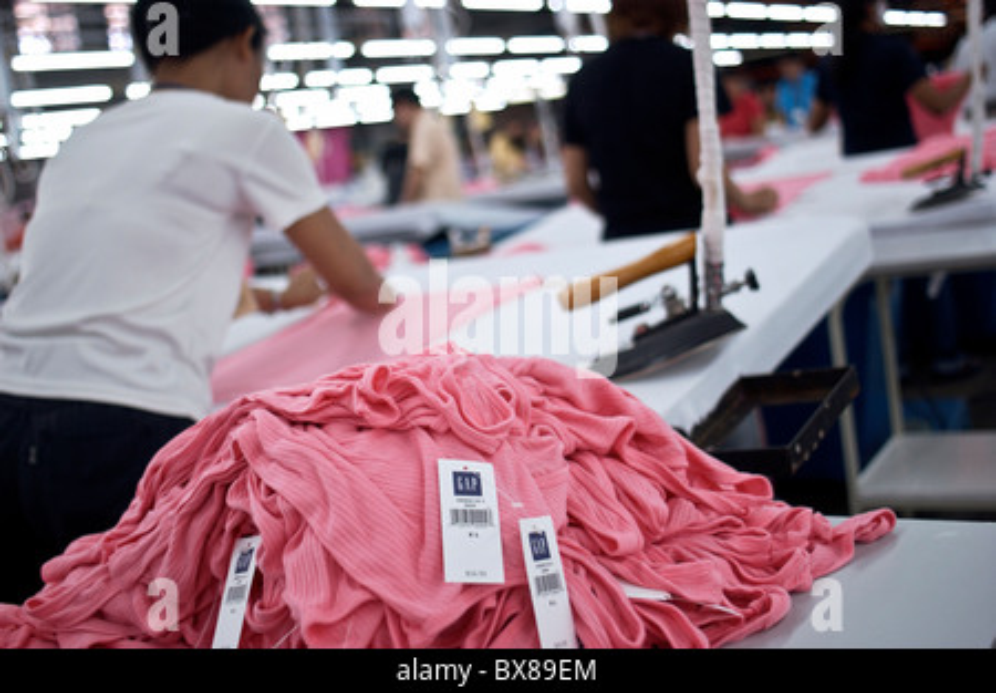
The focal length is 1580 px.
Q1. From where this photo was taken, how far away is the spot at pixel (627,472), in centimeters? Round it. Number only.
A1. 142

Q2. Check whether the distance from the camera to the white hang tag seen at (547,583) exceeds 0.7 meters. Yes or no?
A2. Yes.

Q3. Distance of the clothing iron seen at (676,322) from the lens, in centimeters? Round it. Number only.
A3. 181

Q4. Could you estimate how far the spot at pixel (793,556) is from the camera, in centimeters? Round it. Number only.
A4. 139

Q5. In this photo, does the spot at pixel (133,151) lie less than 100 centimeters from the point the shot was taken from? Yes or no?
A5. No.

